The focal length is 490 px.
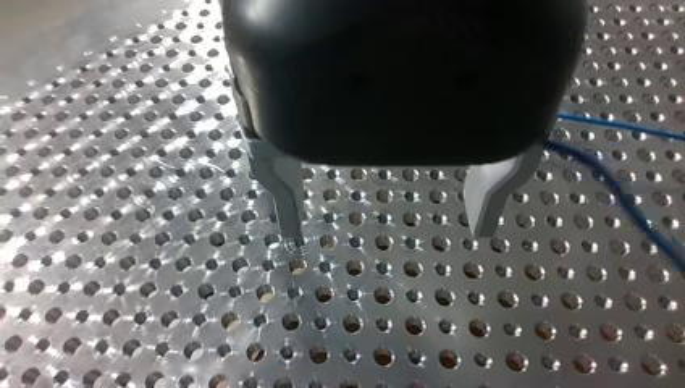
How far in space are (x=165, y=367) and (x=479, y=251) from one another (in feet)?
0.509

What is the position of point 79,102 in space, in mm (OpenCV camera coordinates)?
(-168, -67, 309)

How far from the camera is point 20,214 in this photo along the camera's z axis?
267mm

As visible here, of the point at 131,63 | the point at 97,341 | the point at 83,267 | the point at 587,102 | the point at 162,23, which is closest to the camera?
the point at 97,341

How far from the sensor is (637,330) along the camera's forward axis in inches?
8.63

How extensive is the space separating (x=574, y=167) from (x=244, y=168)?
180 millimetres

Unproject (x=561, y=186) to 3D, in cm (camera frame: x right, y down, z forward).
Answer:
(11.2, -1.2, 25.9)

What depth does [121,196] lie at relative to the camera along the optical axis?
0.272m

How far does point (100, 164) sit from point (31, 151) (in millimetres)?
46

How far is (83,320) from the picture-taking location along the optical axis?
0.233 meters

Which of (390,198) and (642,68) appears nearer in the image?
(390,198)

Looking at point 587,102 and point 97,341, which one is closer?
point 97,341

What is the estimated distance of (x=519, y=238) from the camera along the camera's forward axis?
0.244 metres

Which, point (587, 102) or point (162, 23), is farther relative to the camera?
point (162, 23)

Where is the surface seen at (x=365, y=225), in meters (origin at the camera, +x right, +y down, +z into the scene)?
(0.009, 0.008, 0.252)

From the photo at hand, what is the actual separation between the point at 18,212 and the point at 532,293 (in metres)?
0.270

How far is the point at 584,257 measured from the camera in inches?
9.34

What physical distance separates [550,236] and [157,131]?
0.227 m

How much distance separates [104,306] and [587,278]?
0.229 m

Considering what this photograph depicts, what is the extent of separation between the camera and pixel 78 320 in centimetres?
23.3

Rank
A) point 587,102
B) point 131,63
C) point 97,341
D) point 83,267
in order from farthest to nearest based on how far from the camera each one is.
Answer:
point 131,63
point 587,102
point 83,267
point 97,341

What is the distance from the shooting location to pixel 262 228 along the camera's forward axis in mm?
254

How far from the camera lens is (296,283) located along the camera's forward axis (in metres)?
0.237
